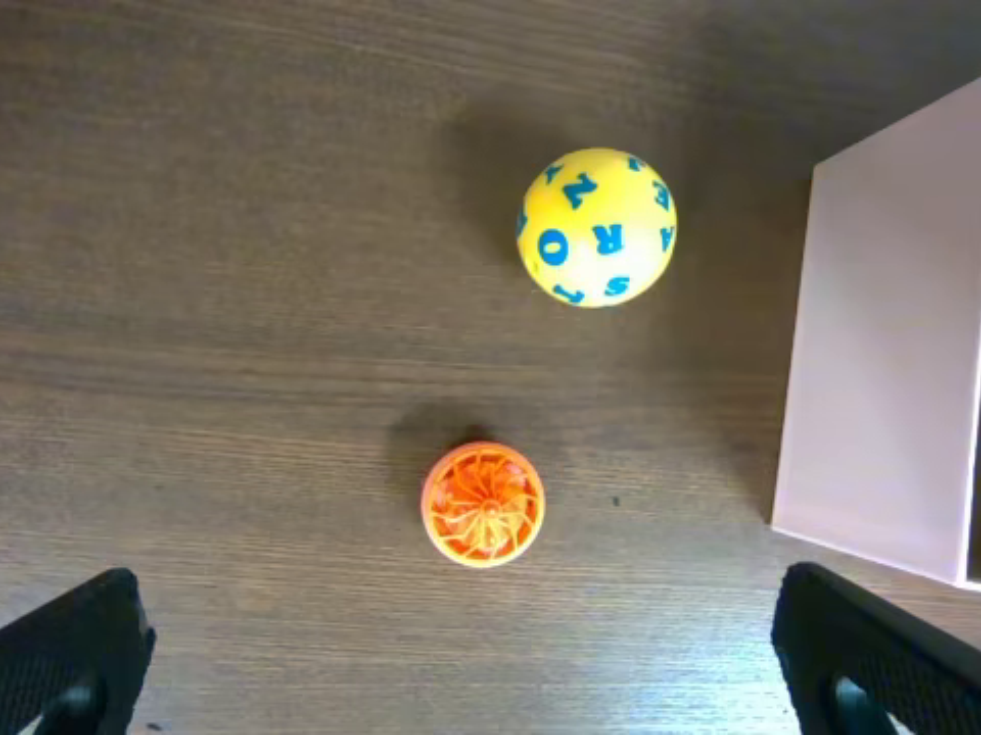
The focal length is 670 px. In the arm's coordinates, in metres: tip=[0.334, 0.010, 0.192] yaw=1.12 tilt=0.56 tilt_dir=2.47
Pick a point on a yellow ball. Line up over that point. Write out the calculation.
Yellow ball: at (595, 225)
Where the gripper would land: (402, 482)
Offset right in the picture ≈ 0.068 m
Offset up in the picture ≈ 0.102 m
Picture right, in the arm's axes = (cos(yaw), sin(yaw)) = (cos(1.12), sin(1.12)) = (0.436, 0.900)
Picture up, in the arm's axes = (-sin(yaw), cos(yaw)) = (-0.900, 0.436)
Move = offset right × picture right + offset up × picture up = 0.068 × (0.436, 0.900) + 0.102 × (-0.900, 0.436) = (-0.062, 0.106) m
Target = tip + move = (0.334, 0.010) + (-0.062, 0.106) = (0.272, 0.116) m
Distance to move = √((-0.062)² + 0.106²) = 0.123 m
Lined up before moving (within 0.02 m)? 0.123 ≥ 0.02, so no
